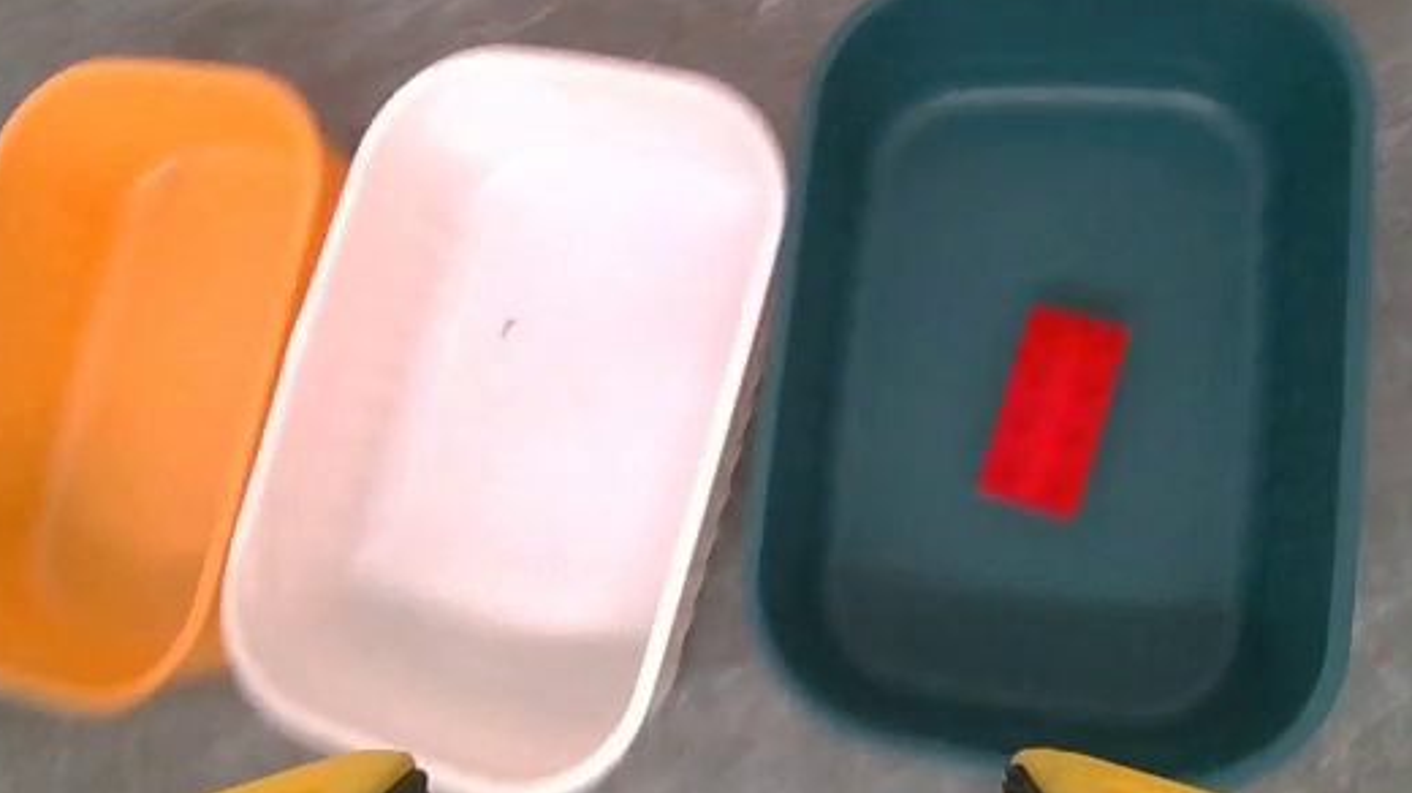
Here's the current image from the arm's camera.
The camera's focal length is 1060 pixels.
How far does the teal tub lie from the point of view of this shot? Use inches. Just the number. 13.8
How wide is the red brick from the gripper's point of view? Use inches. Just the number. 1.3
what's the real distance the teal tub at column 1065, row 28 to the red brick at column 1052, row 408
Use inches. Just the number. 5.0
length the red brick please
Use inches. Just the number. 2.6
